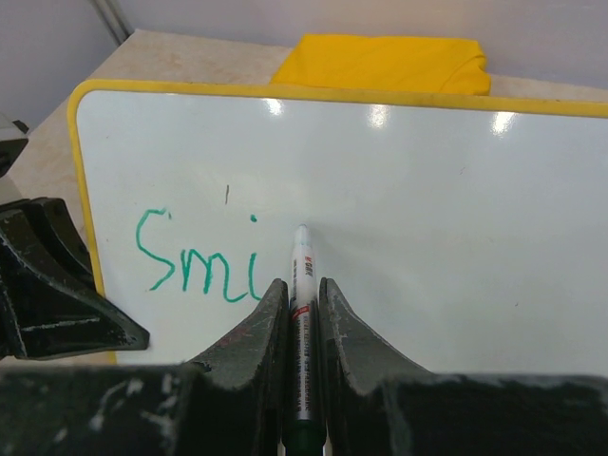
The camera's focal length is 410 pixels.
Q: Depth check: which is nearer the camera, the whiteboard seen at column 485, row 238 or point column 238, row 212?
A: whiteboard seen at column 485, row 238
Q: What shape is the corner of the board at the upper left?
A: It's a rounded corner.
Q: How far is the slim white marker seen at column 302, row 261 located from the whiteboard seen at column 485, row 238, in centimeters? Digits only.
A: 8.9
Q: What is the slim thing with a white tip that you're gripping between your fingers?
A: a marker
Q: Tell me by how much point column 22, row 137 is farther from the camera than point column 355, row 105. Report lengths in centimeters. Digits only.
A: 7.8
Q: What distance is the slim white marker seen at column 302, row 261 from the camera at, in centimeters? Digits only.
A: 16.7
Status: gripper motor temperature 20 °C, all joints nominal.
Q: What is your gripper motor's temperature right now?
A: 20 °C
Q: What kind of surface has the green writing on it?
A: The green writing is on a glossy whiteboard with a yellow edge.
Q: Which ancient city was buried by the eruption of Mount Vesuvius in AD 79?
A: Pompeii was buried by that eruption.
